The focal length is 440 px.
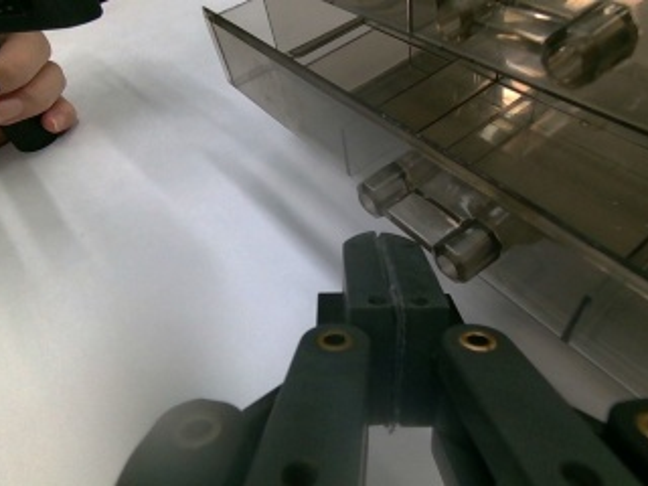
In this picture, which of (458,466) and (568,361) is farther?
(568,361)

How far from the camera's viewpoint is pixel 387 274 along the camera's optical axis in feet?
0.28

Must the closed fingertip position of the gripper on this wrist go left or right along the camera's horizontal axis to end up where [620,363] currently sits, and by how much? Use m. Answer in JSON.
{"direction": "right", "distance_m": 0.035}

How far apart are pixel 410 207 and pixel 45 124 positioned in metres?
0.22

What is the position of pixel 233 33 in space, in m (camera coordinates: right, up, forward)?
(-0.031, 0.072, 0.152)

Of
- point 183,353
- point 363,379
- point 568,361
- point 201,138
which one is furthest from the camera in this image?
point 201,138

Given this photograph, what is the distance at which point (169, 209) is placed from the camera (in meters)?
0.20

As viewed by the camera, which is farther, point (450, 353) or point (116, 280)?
point (116, 280)

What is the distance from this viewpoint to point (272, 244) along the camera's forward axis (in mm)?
172

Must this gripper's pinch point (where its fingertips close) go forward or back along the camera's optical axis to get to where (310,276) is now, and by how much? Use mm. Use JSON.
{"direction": "forward", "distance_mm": 48}

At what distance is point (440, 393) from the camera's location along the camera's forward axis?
71mm

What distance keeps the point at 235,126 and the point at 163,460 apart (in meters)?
0.20

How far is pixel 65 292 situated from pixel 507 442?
0.18 m

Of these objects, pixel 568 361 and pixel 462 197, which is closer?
pixel 462 197

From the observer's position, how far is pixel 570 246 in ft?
0.21

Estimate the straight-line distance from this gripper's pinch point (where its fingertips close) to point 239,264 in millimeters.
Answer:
73

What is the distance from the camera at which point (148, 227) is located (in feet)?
0.63

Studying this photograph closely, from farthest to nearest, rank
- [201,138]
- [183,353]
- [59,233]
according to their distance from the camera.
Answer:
[201,138] → [59,233] → [183,353]

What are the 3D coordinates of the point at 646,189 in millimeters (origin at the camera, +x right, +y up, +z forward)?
(109, 18, 143)

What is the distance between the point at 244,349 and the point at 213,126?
0.425ft

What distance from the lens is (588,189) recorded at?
15.1 centimetres

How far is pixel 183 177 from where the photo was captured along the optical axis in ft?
0.68

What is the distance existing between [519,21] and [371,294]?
56mm

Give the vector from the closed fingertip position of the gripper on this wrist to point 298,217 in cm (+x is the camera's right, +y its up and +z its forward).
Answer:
(-2.3, 1.7, 6.7)

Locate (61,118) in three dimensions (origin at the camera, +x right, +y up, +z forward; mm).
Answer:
(-142, 68, 242)

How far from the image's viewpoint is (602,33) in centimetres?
6.7

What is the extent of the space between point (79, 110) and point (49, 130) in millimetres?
32
